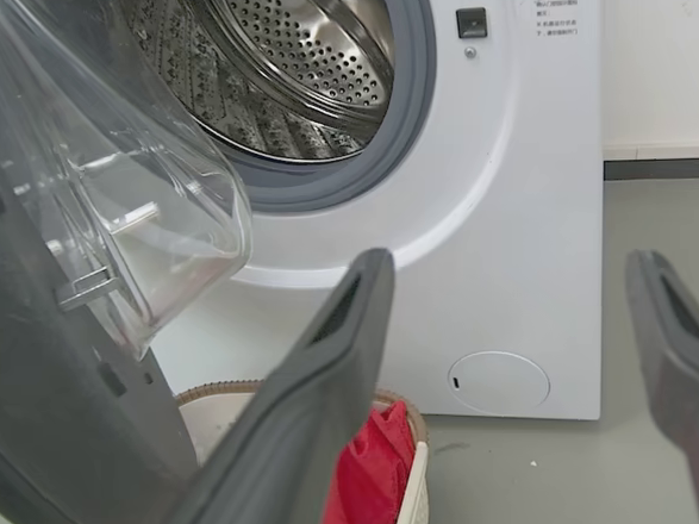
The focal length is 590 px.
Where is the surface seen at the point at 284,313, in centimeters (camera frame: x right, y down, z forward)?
(-6.7, 5.5, 67.6)

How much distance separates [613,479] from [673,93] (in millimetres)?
693

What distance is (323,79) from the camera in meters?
0.918

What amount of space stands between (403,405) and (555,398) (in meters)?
0.190

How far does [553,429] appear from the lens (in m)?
0.693

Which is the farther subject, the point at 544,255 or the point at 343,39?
the point at 343,39

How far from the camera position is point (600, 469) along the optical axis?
0.632 m

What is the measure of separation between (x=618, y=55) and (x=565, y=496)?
728 millimetres

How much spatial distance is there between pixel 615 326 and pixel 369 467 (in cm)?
42.2

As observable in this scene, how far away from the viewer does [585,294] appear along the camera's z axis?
53.7cm

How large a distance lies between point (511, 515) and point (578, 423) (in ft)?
0.462

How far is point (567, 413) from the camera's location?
65.6 centimetres

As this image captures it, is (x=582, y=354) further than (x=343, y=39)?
No

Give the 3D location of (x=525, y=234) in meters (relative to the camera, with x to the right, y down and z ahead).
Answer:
(0.156, -0.025, 0.514)

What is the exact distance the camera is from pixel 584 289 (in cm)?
53.5

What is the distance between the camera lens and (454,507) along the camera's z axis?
2.151 ft

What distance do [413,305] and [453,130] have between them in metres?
0.198

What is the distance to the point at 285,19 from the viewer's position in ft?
2.900

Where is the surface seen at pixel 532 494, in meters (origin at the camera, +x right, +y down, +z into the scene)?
(0.200, 0.260, 0.636)

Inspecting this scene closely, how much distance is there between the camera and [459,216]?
529 millimetres
